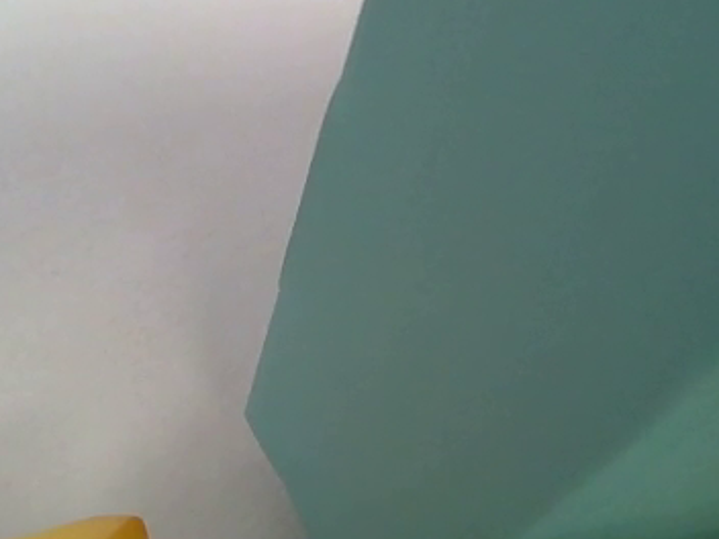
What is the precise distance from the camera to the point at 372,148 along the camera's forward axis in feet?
0.25

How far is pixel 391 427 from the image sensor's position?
0.09m

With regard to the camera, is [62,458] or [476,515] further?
[62,458]

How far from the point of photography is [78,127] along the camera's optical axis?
164 millimetres

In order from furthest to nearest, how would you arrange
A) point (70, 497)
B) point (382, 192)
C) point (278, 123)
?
point (278, 123)
point (70, 497)
point (382, 192)

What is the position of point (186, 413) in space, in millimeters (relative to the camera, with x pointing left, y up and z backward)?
(29, -25, -141)

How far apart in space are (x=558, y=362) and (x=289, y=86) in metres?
0.13

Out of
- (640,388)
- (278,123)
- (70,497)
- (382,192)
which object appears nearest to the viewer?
(640,388)

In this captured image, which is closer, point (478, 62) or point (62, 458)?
point (478, 62)

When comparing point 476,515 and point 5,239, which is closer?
point 476,515

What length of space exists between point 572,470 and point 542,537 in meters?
0.02

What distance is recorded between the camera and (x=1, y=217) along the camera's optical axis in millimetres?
151

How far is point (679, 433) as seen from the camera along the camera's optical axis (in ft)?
0.19

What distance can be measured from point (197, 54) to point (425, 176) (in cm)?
12.4

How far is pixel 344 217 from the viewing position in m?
0.09

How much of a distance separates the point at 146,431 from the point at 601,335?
9.9cm

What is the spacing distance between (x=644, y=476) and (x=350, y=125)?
1.67 inches

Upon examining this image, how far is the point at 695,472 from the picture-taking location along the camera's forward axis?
0.224 feet

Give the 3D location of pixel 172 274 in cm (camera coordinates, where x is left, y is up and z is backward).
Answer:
(3.4, -0.1, -15.3)

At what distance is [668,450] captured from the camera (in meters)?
0.06

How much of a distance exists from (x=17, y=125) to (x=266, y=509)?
88 millimetres

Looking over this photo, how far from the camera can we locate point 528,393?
66 mm

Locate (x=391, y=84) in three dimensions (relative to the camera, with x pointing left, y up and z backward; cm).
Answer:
(-0.3, 1.6, -7.1)
